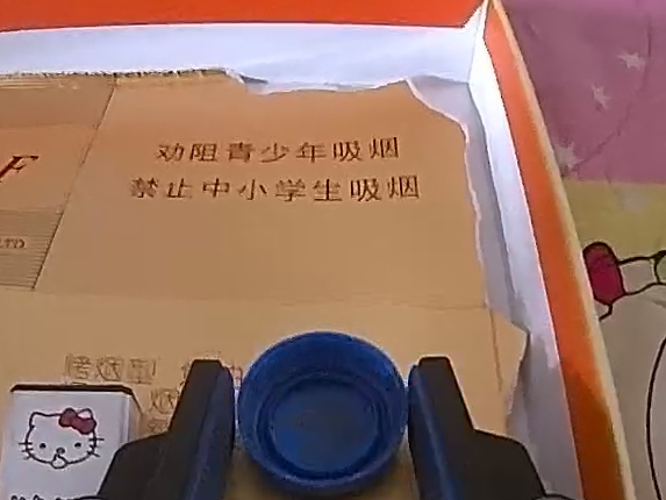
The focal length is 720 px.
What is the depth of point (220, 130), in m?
0.197
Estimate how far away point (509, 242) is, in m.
0.164
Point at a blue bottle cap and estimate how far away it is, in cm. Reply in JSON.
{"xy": [322, 418], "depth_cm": 12.9}
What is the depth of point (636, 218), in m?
0.180
